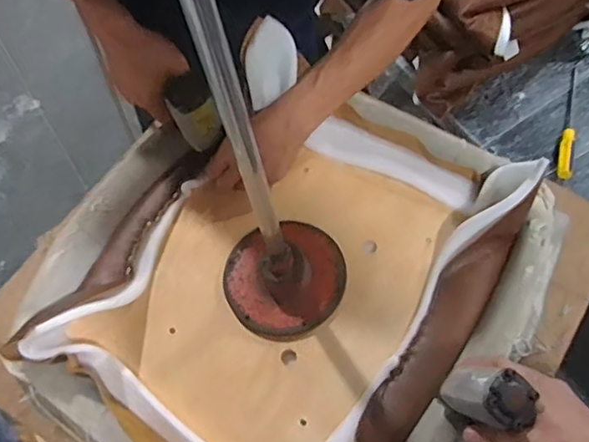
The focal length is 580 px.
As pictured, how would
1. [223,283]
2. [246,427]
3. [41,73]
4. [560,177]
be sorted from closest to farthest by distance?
1. [246,427]
2. [223,283]
3. [560,177]
4. [41,73]

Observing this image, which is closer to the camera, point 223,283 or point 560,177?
point 223,283

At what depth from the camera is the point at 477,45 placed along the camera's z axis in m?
1.04

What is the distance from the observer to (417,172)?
76.1cm

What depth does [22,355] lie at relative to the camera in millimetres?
648

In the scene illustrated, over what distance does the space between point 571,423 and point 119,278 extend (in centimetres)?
53.0

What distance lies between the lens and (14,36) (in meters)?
2.51

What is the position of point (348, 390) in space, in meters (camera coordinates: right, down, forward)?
(0.061, 0.191, 0.639)

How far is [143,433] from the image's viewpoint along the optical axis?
62.6 cm

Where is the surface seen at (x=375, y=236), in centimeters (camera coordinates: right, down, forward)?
(10.3, 2.0, 72.4)

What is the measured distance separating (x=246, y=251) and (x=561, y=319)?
40.3 centimetres

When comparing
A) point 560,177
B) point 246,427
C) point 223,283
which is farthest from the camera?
point 560,177

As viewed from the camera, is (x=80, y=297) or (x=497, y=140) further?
(x=497, y=140)

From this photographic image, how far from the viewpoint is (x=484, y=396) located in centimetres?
47.3

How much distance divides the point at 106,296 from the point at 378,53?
1.442 feet

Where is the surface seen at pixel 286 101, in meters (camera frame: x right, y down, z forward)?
(-0.007, -0.145, 0.725)

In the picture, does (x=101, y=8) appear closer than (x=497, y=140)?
Yes

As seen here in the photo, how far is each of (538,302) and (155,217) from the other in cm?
48.6

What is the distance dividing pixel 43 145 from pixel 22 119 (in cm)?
15.5

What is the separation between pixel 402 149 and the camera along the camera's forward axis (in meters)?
0.77

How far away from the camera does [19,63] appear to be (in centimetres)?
245.4

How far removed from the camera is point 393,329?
0.66 metres

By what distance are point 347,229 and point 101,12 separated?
36.7cm
